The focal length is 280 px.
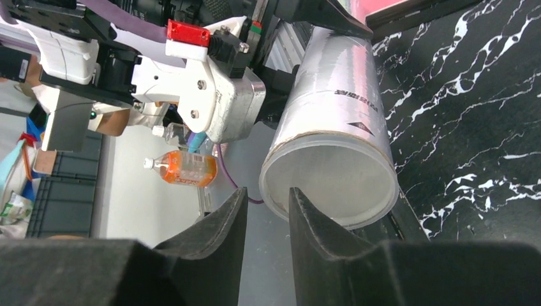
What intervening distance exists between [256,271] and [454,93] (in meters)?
0.501

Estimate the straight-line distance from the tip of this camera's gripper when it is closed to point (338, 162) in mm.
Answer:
43

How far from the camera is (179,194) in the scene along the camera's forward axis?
8.323 ft

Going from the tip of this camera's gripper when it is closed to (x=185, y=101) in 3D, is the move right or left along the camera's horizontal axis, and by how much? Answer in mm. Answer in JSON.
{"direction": "left", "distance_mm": 49}

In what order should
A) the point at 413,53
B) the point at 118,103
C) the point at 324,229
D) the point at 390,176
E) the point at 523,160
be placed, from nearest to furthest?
the point at 324,229, the point at 390,176, the point at 523,160, the point at 413,53, the point at 118,103

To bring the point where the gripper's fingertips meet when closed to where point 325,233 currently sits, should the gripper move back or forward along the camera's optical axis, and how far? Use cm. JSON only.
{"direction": "back", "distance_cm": 6.5}

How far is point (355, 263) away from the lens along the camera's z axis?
4.3cm

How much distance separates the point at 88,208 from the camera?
2054mm

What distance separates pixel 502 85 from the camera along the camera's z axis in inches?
12.03

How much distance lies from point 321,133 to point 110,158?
2610 mm

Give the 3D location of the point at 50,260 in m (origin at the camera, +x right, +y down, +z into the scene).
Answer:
(-0.026, 0.012, 0.032)

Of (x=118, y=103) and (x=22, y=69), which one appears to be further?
(x=22, y=69)

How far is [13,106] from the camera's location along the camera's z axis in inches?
95.36

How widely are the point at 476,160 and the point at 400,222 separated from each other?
121 millimetres

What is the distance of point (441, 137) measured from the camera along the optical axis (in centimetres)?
34.8

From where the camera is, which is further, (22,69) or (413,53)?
(22,69)

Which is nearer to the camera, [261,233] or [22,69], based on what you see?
[261,233]

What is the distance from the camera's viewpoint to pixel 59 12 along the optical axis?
19.8 centimetres

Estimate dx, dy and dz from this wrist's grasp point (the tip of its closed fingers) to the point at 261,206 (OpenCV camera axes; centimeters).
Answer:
(-1.9, 9.6, 48.7)

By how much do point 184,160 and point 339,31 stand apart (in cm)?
64.8

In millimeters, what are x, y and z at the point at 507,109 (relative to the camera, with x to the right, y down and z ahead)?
(259, -50, 298)

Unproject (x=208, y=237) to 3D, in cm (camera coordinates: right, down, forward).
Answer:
(-1.8, 2.4, 8.0)

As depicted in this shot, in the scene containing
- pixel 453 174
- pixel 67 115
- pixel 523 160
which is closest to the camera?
pixel 523 160

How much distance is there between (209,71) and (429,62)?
350 mm

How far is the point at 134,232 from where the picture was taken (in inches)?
85.23

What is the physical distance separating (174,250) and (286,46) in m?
0.667

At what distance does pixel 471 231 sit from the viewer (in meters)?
0.305
